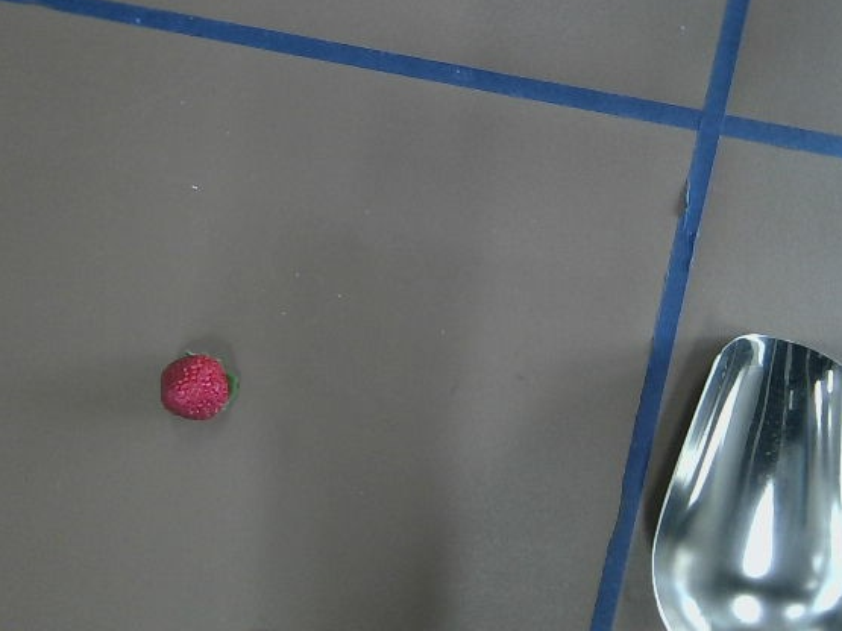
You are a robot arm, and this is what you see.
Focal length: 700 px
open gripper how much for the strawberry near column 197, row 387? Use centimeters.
Approx. 3.7 cm.
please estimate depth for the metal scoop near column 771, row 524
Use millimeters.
Approx. 315 mm.
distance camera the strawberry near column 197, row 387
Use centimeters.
Approx. 32.6 cm.
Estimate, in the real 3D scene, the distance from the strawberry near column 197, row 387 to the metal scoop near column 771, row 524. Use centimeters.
Approx. 26.8 cm.
